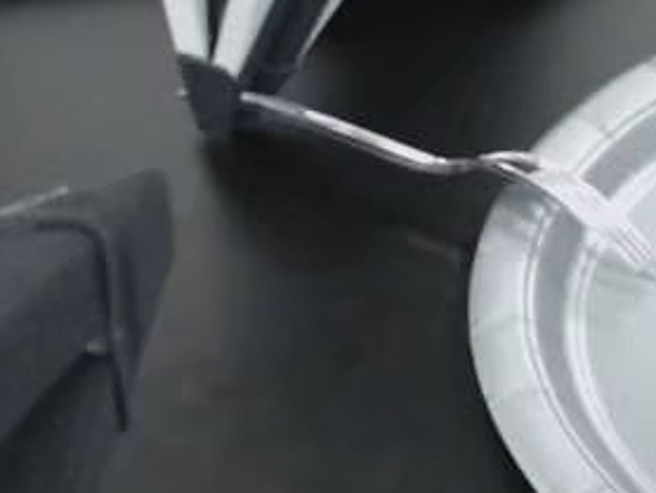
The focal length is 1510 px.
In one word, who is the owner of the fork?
Unknown
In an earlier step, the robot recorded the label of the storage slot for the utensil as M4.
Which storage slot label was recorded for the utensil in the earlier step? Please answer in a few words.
Slot M4.
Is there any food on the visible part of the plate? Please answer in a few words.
No, none is visible.
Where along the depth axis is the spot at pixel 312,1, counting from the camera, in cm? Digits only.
48.6
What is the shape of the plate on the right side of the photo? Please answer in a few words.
Round, partly out of view.
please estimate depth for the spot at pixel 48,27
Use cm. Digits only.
59.3
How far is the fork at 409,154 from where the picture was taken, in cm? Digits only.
49.5
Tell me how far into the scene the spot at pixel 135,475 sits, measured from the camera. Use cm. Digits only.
41.8
